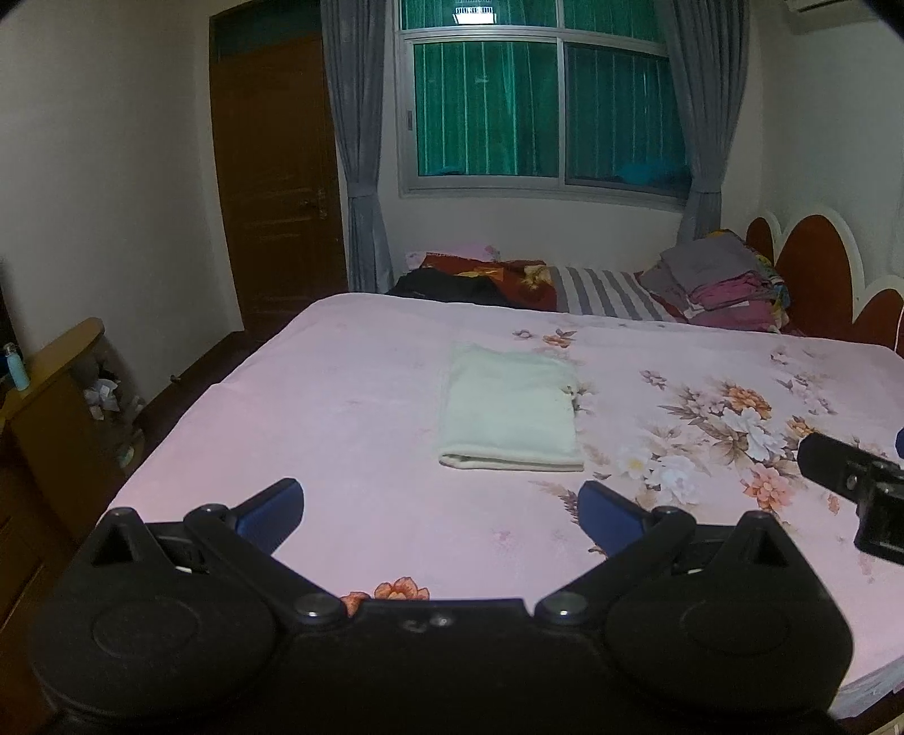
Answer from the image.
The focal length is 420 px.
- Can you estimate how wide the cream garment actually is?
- 178 mm
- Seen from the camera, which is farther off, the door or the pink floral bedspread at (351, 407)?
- The door
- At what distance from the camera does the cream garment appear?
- 541 mm
